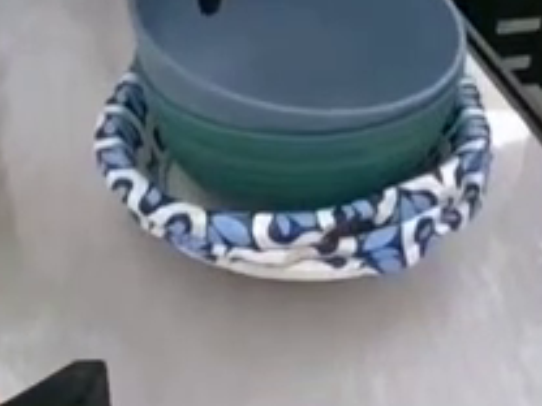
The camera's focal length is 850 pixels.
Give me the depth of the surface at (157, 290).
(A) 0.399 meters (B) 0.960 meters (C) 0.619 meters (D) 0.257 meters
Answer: A
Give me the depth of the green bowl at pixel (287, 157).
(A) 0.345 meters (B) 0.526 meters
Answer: A
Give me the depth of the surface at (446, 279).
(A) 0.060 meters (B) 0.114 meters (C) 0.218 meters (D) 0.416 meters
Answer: D
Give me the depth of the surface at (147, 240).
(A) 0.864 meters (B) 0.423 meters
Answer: B
